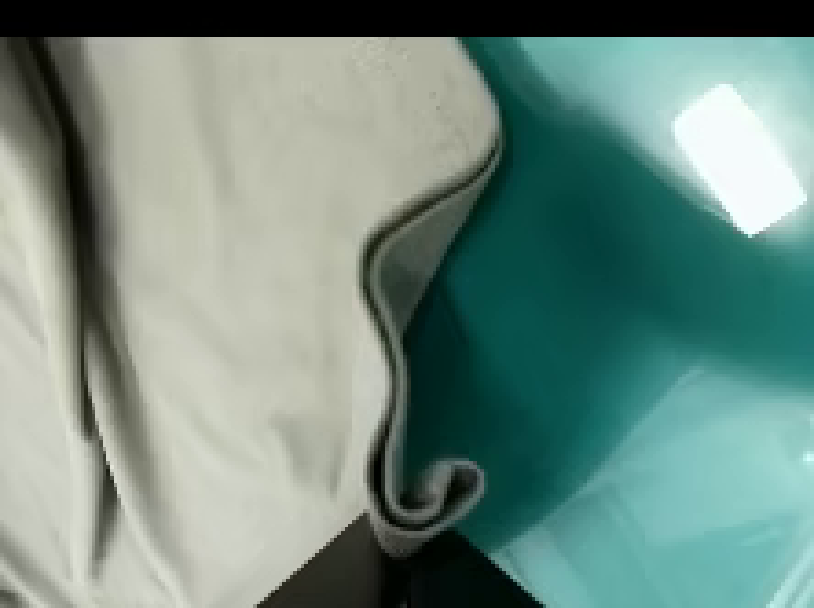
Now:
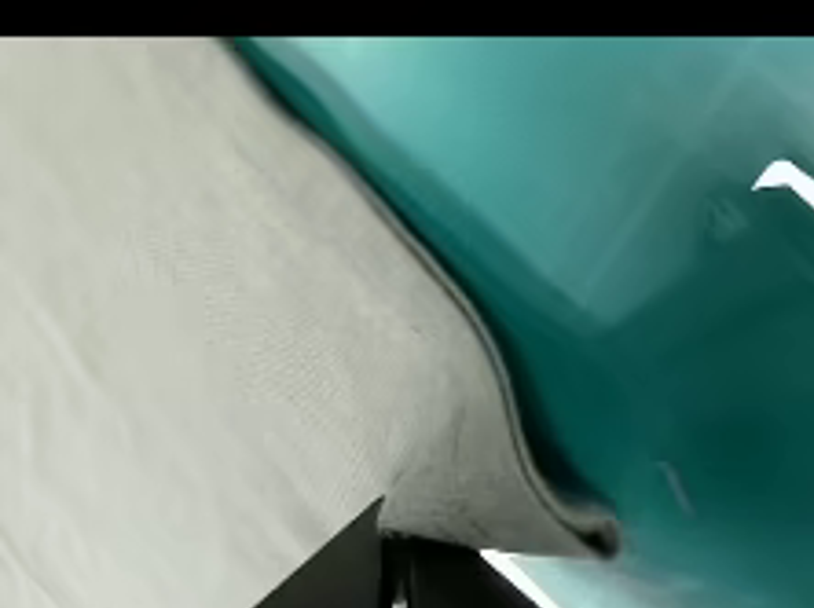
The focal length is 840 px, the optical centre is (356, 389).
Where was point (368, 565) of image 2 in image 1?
on the gripper
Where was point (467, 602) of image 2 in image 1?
on the gripper
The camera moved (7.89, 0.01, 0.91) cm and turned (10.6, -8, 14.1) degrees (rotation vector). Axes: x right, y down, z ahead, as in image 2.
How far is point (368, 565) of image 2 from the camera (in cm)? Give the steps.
Same point in image 1: it moves with the camera, so can't triangulate
Estimated depth ~ 13.1 cm
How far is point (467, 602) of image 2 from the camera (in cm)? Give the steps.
Same point in image 1: it moves with the camera, so can't triangulate
Estimated depth ~ 11.8 cm
